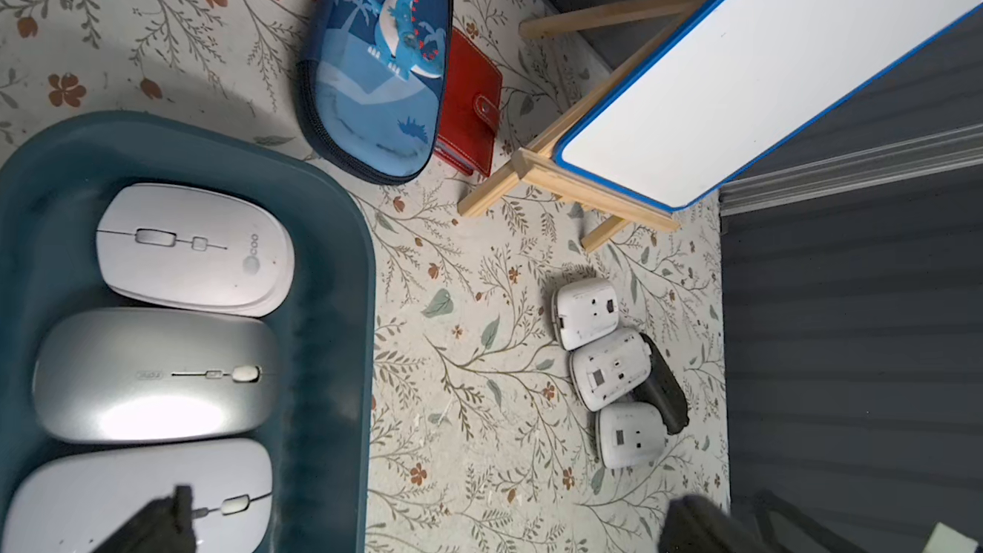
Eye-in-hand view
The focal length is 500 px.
### Would the fingertips move past the grey mouse with the gripper advancing 200 mm? (Y/N)
Y

### Determine whether the grey mouse lies to the left or right of the gripper fingers in image coordinates.
left

